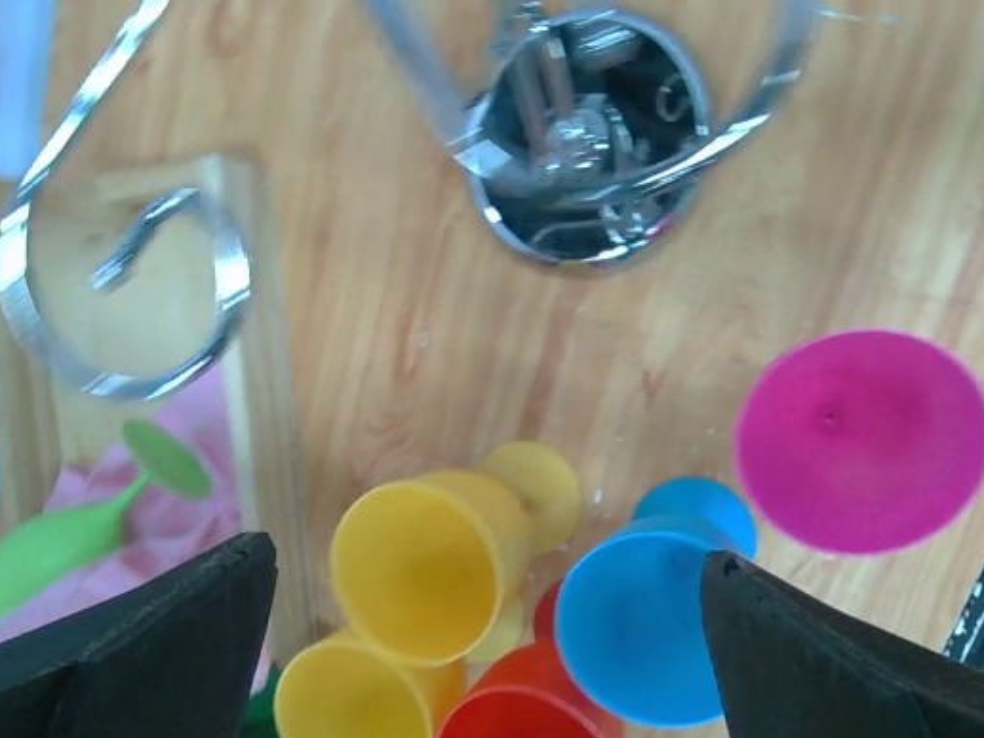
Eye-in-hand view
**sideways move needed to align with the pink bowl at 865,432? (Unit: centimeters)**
right 17.7 cm

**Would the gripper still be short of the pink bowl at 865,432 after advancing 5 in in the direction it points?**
yes

